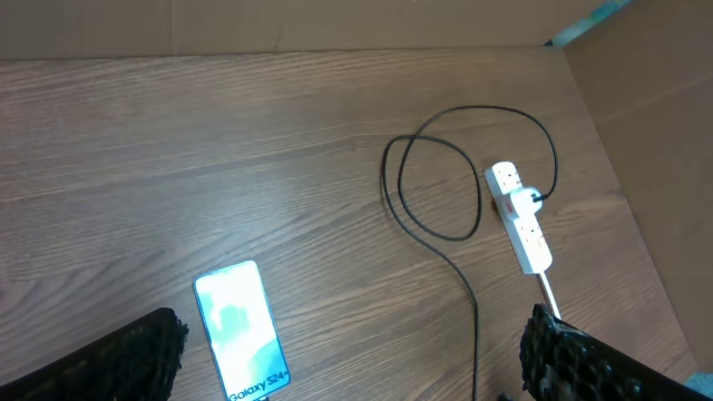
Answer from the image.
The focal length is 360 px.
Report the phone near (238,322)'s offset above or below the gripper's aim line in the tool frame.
down by 25.2 centimetres
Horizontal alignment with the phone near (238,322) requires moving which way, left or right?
left
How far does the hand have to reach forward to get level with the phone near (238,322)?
about 25.6 centimetres
